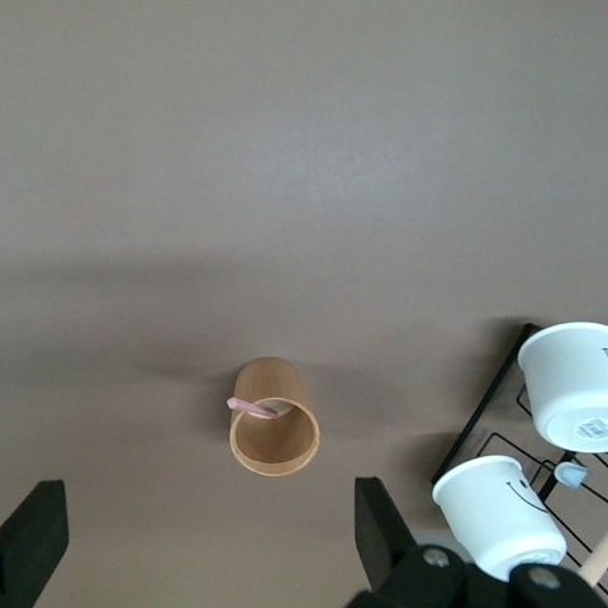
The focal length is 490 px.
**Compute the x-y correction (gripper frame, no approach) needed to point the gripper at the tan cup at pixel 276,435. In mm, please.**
right by 48 mm, then down by 118 mm

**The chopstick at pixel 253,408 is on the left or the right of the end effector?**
right

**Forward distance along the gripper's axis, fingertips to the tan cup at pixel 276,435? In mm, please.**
344 mm

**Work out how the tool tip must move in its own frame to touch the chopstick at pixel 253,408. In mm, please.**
right by 21 mm, then down by 64 mm, then forward by 270 mm

